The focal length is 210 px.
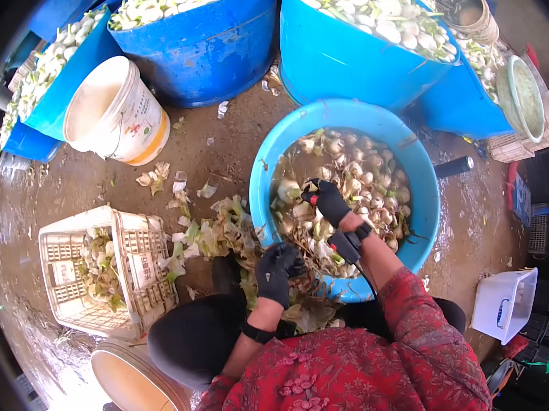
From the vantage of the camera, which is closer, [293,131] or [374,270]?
[374,270]

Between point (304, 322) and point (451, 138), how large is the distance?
101.0 cm

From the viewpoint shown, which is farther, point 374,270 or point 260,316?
point 374,270

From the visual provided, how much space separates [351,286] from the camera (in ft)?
1.66

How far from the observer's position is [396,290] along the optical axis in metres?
0.30

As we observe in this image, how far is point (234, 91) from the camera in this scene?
699 millimetres

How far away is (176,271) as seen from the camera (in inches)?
25.28

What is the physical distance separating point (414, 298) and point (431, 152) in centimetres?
73.4

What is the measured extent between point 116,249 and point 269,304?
1.226 feet

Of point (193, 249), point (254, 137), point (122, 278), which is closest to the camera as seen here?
point (122, 278)

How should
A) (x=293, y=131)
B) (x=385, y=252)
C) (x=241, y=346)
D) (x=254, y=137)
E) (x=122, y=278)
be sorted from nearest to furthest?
1. (x=241, y=346)
2. (x=385, y=252)
3. (x=122, y=278)
4. (x=293, y=131)
5. (x=254, y=137)

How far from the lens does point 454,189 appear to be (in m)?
0.68

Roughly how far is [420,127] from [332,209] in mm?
685

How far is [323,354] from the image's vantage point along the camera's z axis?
233 mm

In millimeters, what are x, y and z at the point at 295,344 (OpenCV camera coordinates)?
(29, 214, 273)

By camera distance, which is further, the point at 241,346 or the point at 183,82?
the point at 183,82

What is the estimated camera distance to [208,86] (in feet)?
2.03

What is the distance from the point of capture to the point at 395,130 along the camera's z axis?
1.762ft

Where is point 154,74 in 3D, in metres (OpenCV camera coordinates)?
(-0.399, -0.426, 0.508)

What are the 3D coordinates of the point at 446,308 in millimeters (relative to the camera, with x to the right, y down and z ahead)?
(353, 212, 289)

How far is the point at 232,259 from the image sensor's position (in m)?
0.65

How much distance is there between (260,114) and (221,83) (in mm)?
186

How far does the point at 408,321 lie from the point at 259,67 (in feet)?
2.85
